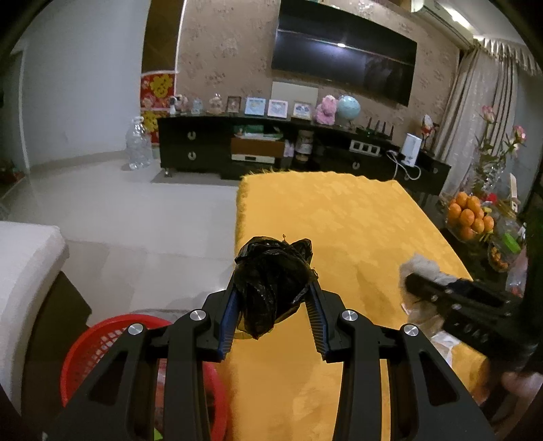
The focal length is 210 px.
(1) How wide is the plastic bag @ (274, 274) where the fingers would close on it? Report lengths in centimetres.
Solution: Measured across, the plastic bag @ (274, 274) comes to 3.9 centimeters.
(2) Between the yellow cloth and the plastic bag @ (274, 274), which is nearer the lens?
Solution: Of the plastic bag @ (274, 274) and the yellow cloth, the one in front from the camera's view is the plastic bag.
